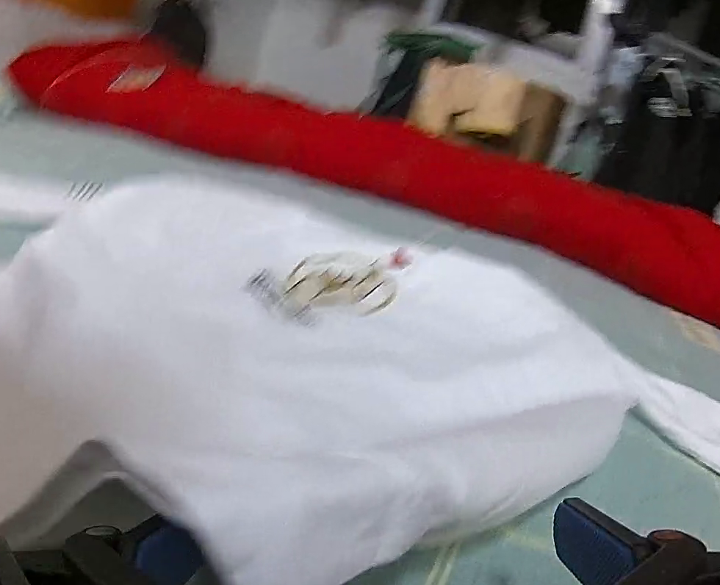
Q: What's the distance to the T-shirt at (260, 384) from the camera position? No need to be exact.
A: ~25 cm.
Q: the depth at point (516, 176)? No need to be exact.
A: ~81 cm.
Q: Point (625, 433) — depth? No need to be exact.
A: ~34 cm.
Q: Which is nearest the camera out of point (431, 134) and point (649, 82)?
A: Point (431, 134).
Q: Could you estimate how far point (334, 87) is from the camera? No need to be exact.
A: ~258 cm.
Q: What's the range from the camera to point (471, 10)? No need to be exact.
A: ~237 cm.
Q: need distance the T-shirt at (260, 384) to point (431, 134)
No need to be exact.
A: ~72 cm.
